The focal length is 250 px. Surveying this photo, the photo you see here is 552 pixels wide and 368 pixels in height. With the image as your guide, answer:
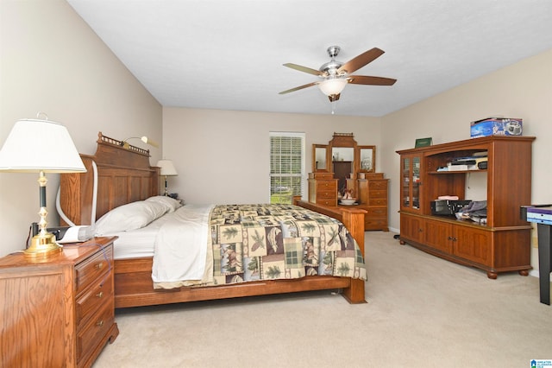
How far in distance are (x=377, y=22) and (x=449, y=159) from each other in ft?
9.21

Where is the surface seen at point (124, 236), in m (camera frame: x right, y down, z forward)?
(-1.29, 0.44, 2.15)

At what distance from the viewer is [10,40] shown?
1.62m

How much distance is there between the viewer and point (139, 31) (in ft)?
8.30

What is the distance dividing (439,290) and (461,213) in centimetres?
138

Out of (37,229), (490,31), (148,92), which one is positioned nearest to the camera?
(37,229)

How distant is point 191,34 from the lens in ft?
8.46

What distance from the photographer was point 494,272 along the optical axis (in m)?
2.99

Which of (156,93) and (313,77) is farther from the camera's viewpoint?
(156,93)

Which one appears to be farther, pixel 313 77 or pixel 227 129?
pixel 227 129

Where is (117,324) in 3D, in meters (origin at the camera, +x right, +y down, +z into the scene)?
(-1.31, 1.16, 2.08)

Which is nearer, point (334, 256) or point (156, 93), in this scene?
point (334, 256)

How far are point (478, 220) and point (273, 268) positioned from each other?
2818 mm

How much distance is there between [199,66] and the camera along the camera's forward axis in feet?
10.8

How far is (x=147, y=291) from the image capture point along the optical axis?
7.13ft

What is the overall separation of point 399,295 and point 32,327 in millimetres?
2825

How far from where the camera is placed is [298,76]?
143 inches

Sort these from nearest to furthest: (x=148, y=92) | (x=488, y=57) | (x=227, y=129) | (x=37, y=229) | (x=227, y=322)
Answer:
(x=37, y=229), (x=227, y=322), (x=488, y=57), (x=148, y=92), (x=227, y=129)

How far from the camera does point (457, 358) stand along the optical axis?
166 cm

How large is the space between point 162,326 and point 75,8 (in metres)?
2.83

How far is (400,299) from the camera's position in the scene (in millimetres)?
2490

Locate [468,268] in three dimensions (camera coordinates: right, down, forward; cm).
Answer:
(257, 112, 337)

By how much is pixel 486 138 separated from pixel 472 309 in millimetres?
1998
